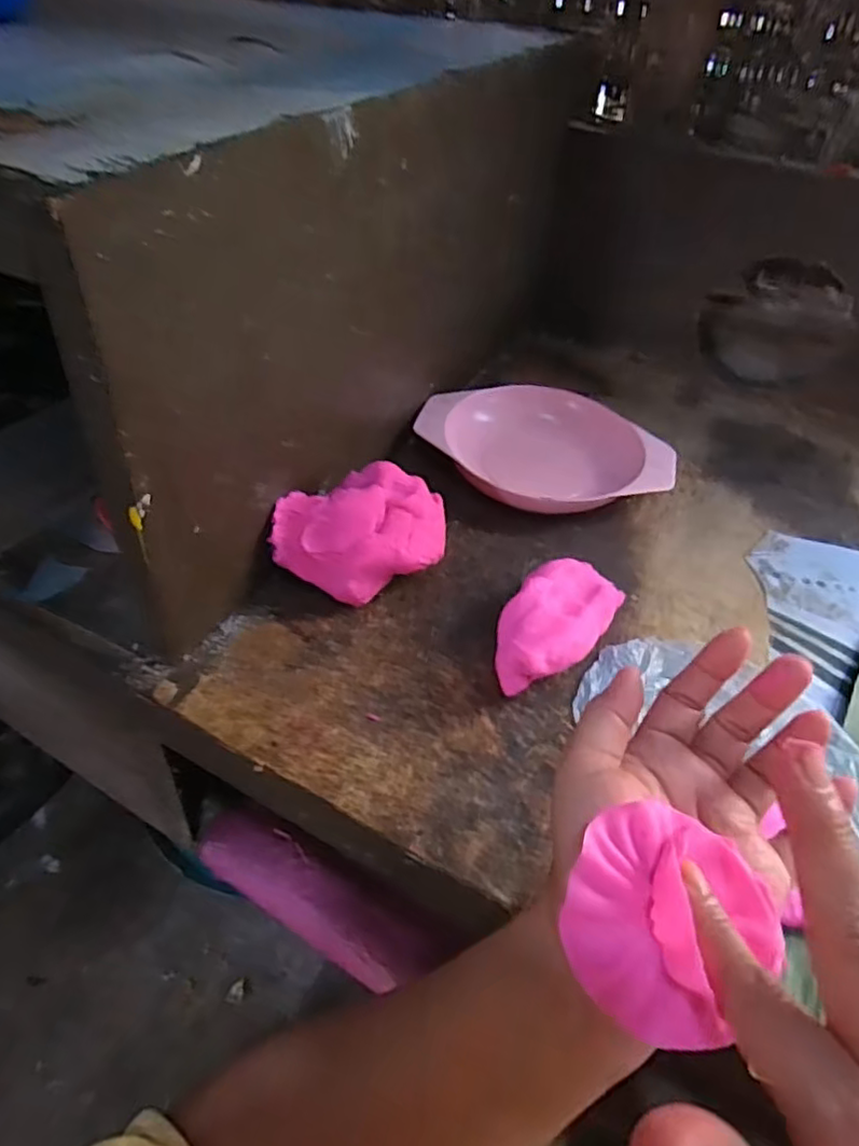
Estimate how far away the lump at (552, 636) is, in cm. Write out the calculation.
Opposite edges: (596, 571), (502, 694)
Real size ≈ 9.1 cm
Size in pixels = √((596 - 502)² + (694 - 571)²) = 155 px
Focal length ≈ 690 px
Depth = focal length · real size / size in pixels = 690 · 9.1 / 155 = 40.5 cm
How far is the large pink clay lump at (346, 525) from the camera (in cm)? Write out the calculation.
Opposite edges: (269, 533), (446, 533)
Real size ≈ 10.9 cm
Size in pixels = 446 - 269 = 177 px
Depth = focal length · real size / size in pixels = 690 · 10.9 / 177 = 42.5 cm
